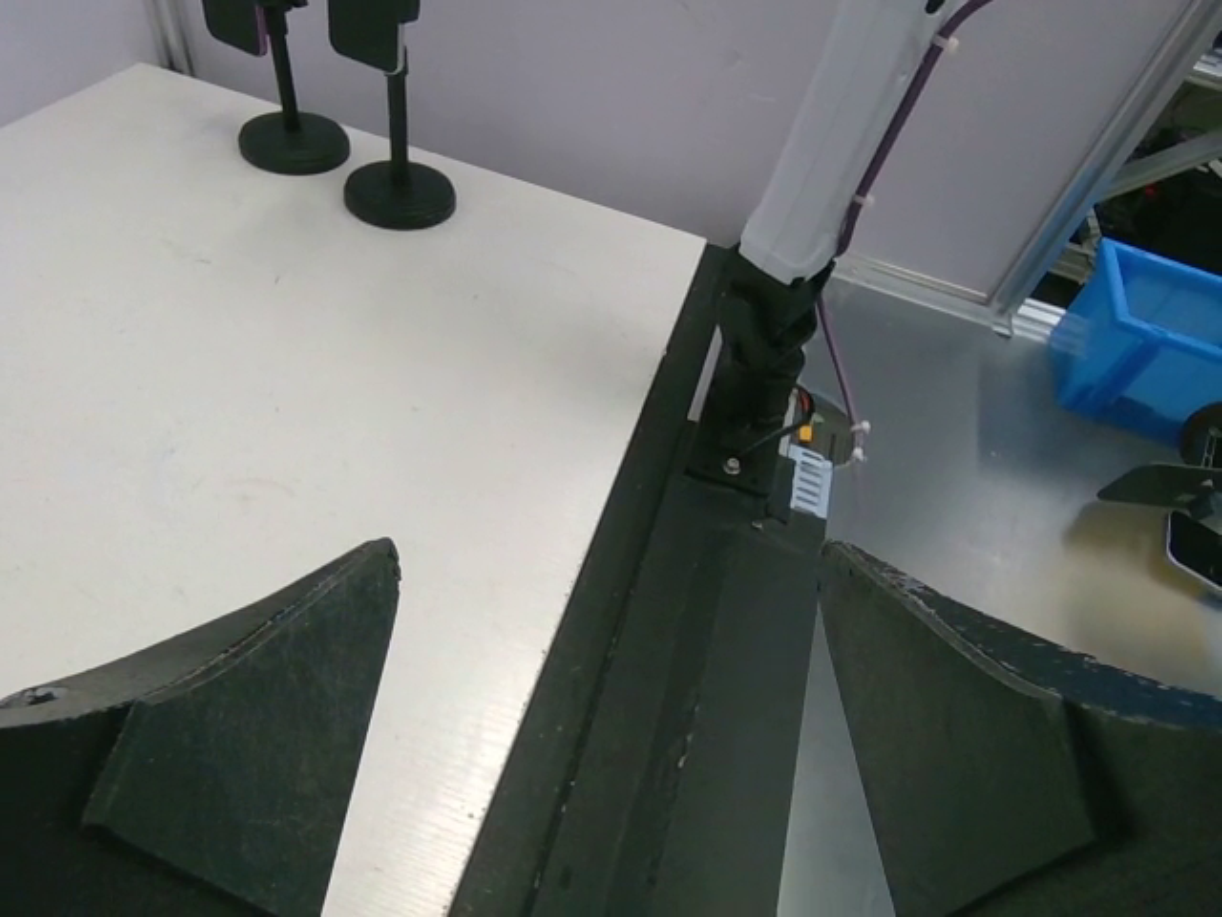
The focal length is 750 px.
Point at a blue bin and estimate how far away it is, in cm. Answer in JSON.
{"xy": [1135, 344], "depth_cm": 65.8}
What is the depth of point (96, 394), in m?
0.538
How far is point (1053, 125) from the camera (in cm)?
69.9
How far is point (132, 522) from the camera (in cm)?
48.0
